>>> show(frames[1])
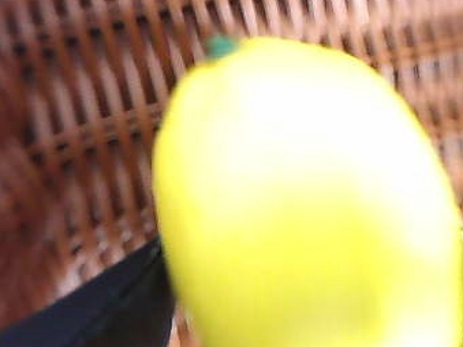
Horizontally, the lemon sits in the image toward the right.
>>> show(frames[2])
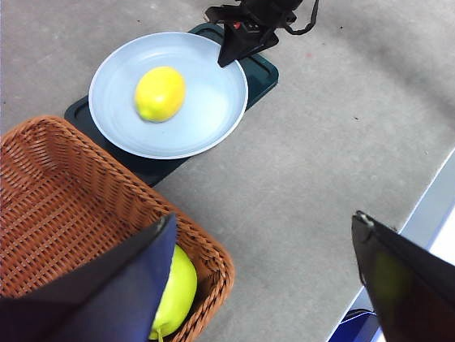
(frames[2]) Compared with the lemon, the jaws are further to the right in the image.
